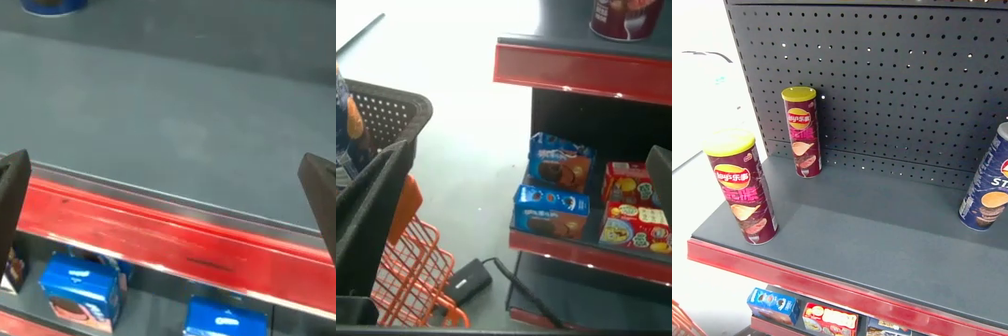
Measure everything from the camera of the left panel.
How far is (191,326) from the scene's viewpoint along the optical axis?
381 millimetres

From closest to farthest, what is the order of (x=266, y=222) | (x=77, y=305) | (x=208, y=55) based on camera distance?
(x=266, y=222)
(x=208, y=55)
(x=77, y=305)

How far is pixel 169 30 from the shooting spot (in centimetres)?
28.2

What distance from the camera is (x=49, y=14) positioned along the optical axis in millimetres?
292

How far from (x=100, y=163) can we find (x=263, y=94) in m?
0.120

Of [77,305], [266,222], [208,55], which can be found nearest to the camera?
[266,222]

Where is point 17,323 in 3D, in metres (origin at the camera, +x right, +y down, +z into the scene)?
(-0.210, 0.219, 0.473)

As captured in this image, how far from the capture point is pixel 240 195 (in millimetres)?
189

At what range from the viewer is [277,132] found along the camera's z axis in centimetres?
21.8

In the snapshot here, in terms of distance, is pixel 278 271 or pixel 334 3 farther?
pixel 334 3

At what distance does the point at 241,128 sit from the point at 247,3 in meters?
0.154

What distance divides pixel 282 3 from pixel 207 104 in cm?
15.4

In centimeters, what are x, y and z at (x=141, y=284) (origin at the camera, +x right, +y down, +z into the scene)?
(-4.0, 17.1, 51.4)

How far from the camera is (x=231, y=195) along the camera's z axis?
18.8cm

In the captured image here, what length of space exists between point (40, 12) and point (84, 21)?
0.042 meters

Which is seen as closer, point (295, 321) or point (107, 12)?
point (107, 12)

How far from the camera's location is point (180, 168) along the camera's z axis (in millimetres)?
198

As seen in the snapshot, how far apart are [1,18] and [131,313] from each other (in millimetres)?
399

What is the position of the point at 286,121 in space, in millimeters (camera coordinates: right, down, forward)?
(73, -29, 224)

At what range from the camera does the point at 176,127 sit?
0.713 ft

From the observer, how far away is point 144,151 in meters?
0.204

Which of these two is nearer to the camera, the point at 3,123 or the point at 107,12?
the point at 3,123

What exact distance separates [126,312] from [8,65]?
1.226 feet
